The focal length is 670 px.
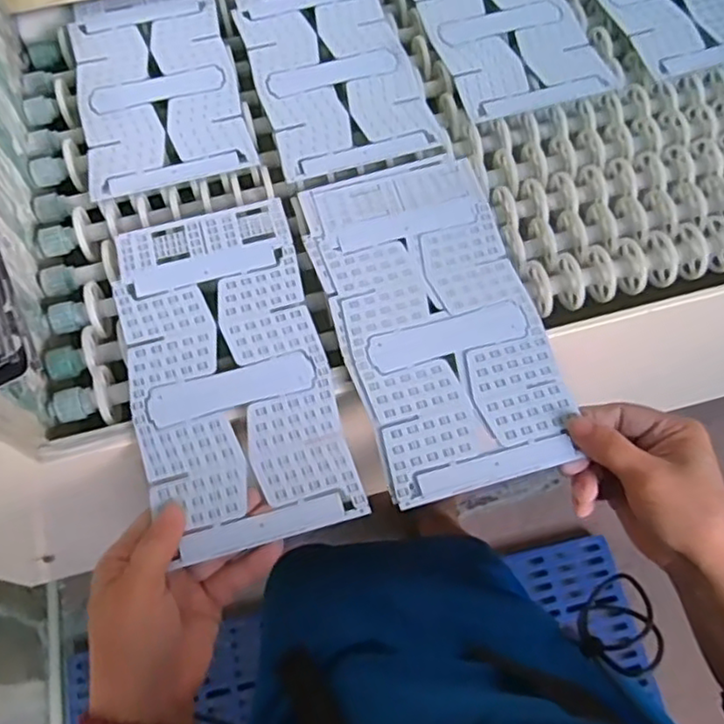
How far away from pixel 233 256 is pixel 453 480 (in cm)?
22.2

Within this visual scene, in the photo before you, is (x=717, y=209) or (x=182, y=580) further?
(x=717, y=209)

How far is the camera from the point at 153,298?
1.528 ft

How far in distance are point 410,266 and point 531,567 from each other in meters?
1.007

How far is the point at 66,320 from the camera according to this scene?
1.569ft

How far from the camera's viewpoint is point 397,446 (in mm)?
418

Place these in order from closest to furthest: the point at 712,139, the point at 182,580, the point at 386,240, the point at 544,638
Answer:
the point at 182,580, the point at 386,240, the point at 712,139, the point at 544,638

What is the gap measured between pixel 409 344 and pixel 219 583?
0.630 ft

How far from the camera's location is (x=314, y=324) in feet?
1.499

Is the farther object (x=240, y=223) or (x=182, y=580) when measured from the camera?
(x=240, y=223)

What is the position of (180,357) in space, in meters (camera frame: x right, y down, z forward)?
(-0.121, -0.003, 0.447)

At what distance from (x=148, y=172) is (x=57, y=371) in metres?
0.168

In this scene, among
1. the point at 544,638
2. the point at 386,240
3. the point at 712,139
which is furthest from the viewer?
the point at 544,638

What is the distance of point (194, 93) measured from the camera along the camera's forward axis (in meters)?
0.553

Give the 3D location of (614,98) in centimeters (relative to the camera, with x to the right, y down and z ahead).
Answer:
(20.9, -21.9, 55.6)

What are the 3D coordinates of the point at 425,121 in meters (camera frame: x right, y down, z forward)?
(0.051, -0.192, 0.535)

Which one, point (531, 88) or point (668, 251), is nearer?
point (668, 251)

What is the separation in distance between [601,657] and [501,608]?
171 millimetres

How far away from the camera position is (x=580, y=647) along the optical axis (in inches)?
22.76

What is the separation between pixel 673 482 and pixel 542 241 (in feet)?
0.677

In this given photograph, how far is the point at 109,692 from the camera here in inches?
13.68

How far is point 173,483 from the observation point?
1.357 feet

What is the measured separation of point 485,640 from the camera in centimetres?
63.0
